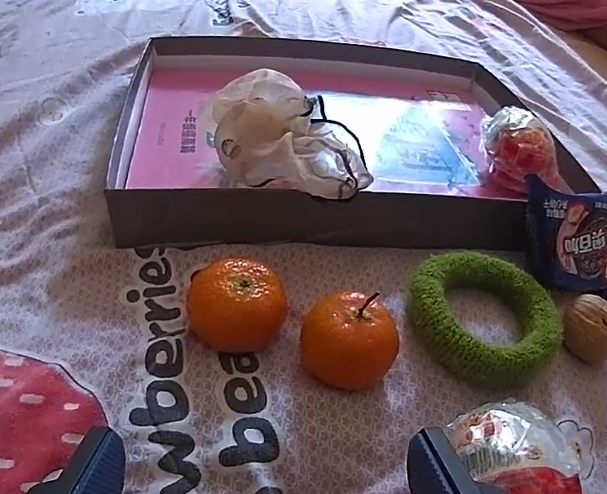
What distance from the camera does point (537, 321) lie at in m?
0.210

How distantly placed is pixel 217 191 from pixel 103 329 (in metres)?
0.082

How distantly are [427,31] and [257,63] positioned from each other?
0.276 metres

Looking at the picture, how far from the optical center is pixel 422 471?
103 millimetres

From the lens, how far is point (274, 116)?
24.1 centimetres

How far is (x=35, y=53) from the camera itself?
401 millimetres

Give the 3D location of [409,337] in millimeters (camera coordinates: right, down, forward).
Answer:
(47, 39, 214)

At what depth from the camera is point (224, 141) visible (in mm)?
238

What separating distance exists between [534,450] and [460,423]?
1.23 inches

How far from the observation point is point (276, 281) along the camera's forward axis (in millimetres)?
204

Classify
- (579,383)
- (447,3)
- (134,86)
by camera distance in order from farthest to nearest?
1. (447,3)
2. (134,86)
3. (579,383)

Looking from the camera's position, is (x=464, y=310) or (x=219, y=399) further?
(x=464, y=310)

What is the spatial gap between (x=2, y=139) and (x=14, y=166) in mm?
34

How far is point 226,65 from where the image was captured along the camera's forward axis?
408 millimetres

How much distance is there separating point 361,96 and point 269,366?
10.73 inches

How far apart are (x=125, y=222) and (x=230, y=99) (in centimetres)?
8.0

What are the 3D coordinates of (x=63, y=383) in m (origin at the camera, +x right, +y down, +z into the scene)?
(-0.093, 0.051, 0.173)

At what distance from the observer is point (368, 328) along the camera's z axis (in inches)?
7.35

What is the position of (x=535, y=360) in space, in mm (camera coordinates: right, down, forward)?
(98, 45, 191)

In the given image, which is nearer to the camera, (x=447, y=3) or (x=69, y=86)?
(x=69, y=86)

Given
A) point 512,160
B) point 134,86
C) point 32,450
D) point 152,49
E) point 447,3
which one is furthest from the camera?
point 447,3

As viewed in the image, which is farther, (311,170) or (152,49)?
(152,49)

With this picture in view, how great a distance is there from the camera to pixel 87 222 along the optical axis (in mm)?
251
